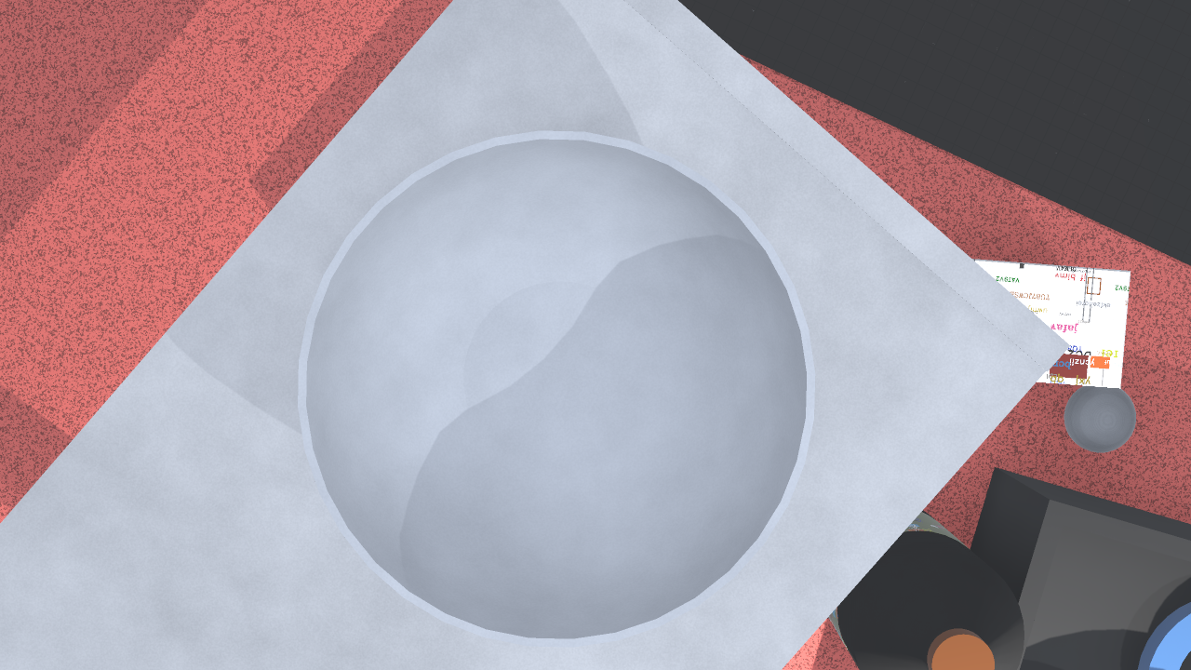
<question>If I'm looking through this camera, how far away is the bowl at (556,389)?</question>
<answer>The bowl at (556,389) is at a depth of 850 millimetres.</answer>
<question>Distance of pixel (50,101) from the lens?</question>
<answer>The scene depth at pixel (50,101) is 1353 millimetres.</answer>
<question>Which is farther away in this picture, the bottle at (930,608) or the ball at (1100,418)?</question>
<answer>Between the bottle at (930,608) and the ball at (1100,418), the greater distance from the camera belongs to the ball.</answer>
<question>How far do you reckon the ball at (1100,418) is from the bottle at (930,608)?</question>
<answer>The distance separating the ball at (1100,418) and the bottle at (930,608) is roughly 276 millimetres.</answer>
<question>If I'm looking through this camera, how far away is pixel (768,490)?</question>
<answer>In this image, the depth of pixel (768,490) is roughly 800 millimetres.</answer>
